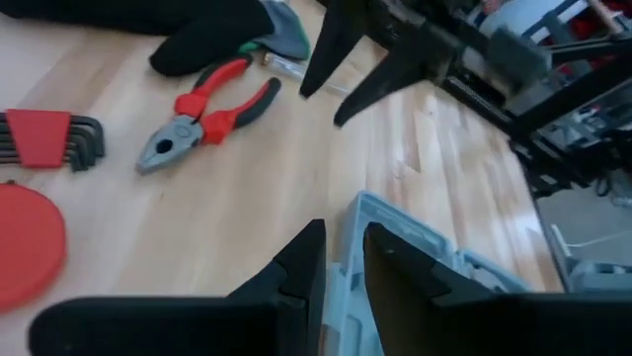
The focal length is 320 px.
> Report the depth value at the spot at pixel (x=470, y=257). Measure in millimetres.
329 mm
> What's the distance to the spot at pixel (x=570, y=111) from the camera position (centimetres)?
56.4 cm
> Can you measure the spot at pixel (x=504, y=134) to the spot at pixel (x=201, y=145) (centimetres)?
59.1 cm
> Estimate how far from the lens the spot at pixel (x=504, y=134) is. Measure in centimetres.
62.0 cm
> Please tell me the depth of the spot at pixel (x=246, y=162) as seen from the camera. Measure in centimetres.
25.9 cm
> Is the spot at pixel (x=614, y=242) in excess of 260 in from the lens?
no
